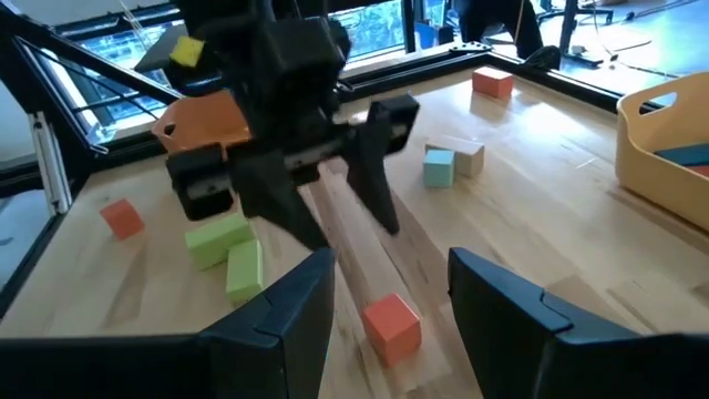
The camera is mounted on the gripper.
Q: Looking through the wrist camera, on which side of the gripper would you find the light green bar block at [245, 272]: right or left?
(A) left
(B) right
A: A
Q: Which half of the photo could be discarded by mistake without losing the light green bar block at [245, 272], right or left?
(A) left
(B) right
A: B
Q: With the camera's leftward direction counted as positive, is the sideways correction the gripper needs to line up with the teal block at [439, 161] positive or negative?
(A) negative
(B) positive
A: A
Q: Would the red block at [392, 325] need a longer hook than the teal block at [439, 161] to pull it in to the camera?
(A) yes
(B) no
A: B
